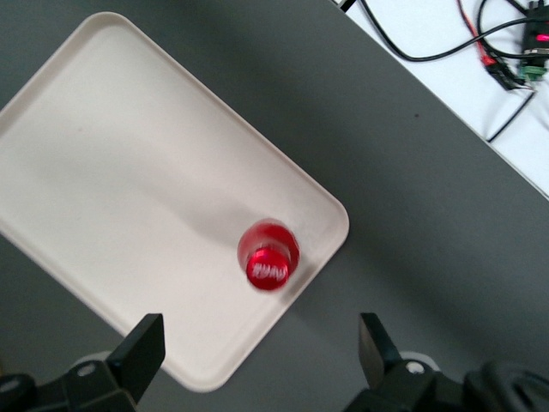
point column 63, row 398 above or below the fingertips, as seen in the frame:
below
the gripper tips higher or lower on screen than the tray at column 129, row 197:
lower
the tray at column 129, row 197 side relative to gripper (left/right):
left
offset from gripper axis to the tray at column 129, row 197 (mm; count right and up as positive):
[-161, 34]
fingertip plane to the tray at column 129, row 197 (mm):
225
